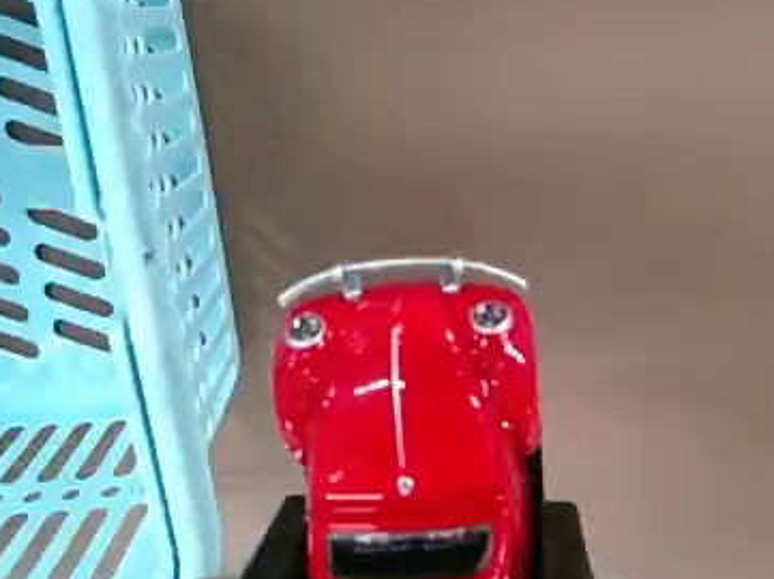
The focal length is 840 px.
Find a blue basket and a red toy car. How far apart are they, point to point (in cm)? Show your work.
Blue basket: at (13, 354), depth ≈ 46.3 cm
Red toy car: at (404, 361), depth ≈ 13.6 cm
Gap in the image plane ≈ 25.0 cm
Depth gap = 46.3 − 13.6 = 32.7 cm
Total distance = √(gap in the image plane² + depth gap²) = √(25.0² + 32.7²) = 41.2 cm
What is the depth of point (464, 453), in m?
0.13
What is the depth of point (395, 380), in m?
0.13
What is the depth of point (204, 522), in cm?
29.8
